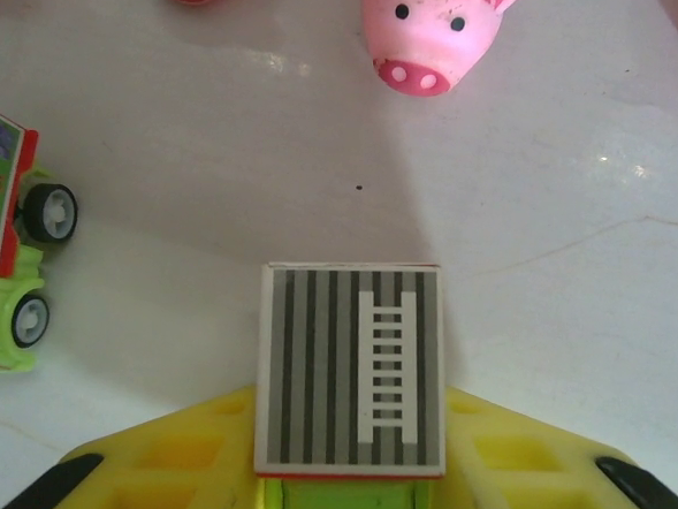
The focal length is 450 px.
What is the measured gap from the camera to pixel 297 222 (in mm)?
103

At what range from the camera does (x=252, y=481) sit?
2.57 inches

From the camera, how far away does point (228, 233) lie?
10.3cm

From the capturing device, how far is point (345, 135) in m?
0.107

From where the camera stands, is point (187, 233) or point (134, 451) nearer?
point (134, 451)

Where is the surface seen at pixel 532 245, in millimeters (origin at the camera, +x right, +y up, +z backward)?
(44, 2, -102)

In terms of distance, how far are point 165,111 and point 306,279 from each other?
0.069m

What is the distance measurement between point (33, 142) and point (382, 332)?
0.080 meters

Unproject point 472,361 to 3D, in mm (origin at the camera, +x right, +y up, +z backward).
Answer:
(29, -23, -97)

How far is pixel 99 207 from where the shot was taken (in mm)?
104

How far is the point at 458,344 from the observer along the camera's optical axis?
0.322ft

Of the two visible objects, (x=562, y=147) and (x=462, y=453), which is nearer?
(x=462, y=453)

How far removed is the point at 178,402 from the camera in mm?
97

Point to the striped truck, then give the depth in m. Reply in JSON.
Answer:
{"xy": [349, 363], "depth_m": 0.063}

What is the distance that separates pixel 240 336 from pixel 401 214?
0.045 m

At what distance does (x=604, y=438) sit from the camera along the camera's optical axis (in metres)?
0.094

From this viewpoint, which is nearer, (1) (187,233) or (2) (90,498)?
(2) (90,498)
